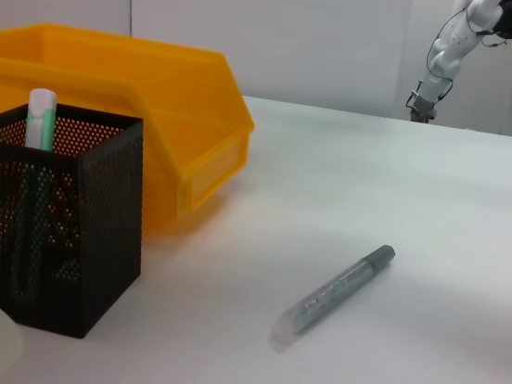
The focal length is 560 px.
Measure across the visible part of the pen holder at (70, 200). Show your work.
True size ≈ 13.4 cm
Edge pixels: (71, 107), (71, 335)
Size in the image = 335 - 107 = 228 px
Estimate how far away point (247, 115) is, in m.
0.50
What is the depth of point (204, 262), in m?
0.40
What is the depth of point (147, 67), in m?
0.51
